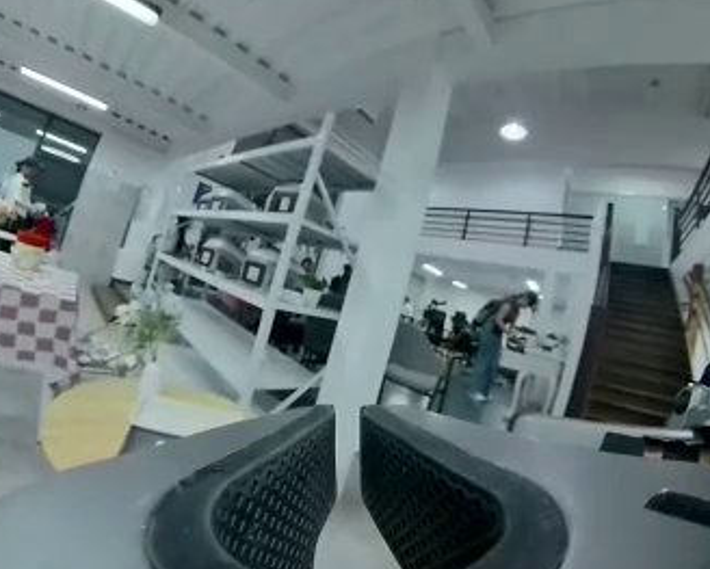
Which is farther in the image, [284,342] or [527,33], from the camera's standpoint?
[284,342]

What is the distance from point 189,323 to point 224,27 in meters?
2.380

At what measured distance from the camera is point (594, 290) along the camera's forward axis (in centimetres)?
266.3

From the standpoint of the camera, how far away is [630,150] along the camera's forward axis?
526.8cm

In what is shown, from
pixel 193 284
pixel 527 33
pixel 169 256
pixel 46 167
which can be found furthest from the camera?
pixel 193 284

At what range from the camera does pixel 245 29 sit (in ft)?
6.721

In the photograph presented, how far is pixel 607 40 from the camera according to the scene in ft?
3.909

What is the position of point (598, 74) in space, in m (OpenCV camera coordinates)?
(4.106, -3.356, 4.075)

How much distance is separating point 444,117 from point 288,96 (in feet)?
5.513

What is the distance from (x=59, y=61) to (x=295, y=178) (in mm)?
3675

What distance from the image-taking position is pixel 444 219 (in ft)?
25.201

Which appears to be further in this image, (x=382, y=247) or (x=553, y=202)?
(x=553, y=202)

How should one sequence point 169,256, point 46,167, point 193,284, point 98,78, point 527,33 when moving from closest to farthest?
point 527,33
point 169,256
point 98,78
point 46,167
point 193,284

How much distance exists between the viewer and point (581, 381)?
2581mm

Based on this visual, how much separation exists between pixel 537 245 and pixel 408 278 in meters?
6.142

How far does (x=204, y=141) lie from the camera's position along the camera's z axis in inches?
165.05

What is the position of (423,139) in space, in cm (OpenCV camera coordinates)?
(40.4, -83.9, 177.5)

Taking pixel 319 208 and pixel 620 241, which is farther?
pixel 620 241

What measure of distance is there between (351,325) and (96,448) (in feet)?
4.350

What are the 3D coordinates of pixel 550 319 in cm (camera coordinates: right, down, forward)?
(398.6, 77.3, 621.1)

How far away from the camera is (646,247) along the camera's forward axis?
555.2 centimetres

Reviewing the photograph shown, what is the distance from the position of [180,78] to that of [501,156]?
688.7 centimetres

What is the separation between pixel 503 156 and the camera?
23.180ft
